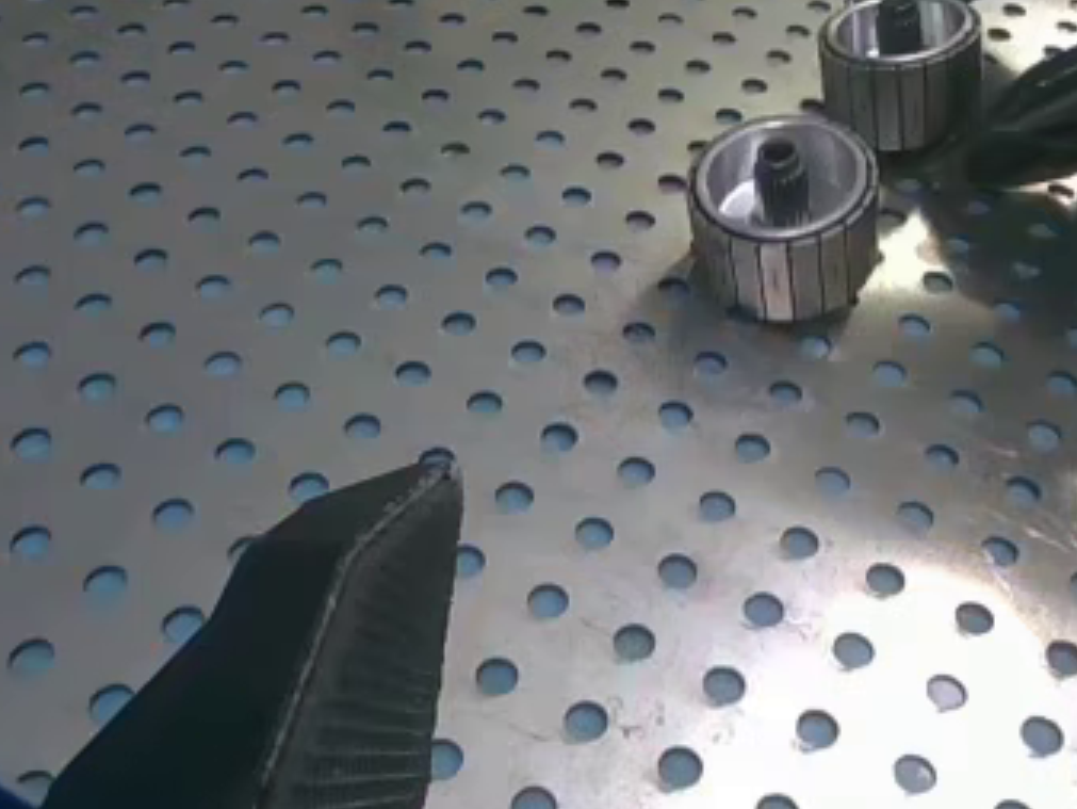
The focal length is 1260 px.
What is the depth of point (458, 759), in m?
0.18
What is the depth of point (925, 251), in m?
0.26
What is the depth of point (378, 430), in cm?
22.4
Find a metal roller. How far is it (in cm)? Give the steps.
Pixel: (784, 193)
Edges: (782, 116), (782, 321)
Apparent size = 321 - 116 = 205 px
True size ≈ 4.1 cm
Distance from the camera = focal length × true size / apparent size = 1260 × 4.1 / 205 = 25.2 cm
